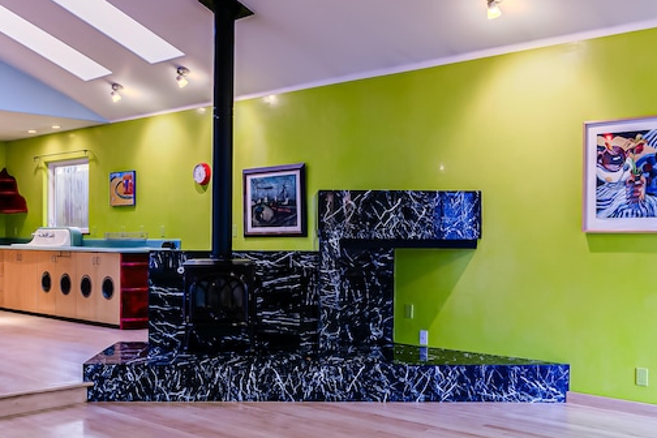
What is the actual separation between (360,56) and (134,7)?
6.24 feet

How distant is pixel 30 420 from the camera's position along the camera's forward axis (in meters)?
3.93

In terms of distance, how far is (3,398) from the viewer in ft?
13.1

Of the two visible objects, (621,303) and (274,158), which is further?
(274,158)

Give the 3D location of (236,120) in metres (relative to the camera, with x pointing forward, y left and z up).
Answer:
(6.75, 0.93, 1.00)

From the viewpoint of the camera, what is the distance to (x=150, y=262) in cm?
526

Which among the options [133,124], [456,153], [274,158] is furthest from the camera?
[133,124]

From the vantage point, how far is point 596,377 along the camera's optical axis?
4603 millimetres

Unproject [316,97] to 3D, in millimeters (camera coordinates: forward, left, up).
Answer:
(6120, 115, 1114)

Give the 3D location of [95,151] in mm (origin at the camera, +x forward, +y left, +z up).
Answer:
(8185, 2897, 836)

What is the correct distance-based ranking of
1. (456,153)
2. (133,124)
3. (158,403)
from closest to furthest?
(158,403), (456,153), (133,124)

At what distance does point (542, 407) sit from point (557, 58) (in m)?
2.42

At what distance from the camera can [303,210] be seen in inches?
243

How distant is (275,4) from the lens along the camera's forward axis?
5.09 m

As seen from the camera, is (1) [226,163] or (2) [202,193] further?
(2) [202,193]

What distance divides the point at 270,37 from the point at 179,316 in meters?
2.41

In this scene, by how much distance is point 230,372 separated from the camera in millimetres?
4519

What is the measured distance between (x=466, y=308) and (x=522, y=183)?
3.43ft

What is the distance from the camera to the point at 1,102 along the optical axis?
7.19m

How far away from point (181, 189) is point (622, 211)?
4482mm

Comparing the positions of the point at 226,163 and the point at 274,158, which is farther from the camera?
the point at 274,158

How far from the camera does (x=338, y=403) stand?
179 inches

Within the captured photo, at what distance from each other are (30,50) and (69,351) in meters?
3.22
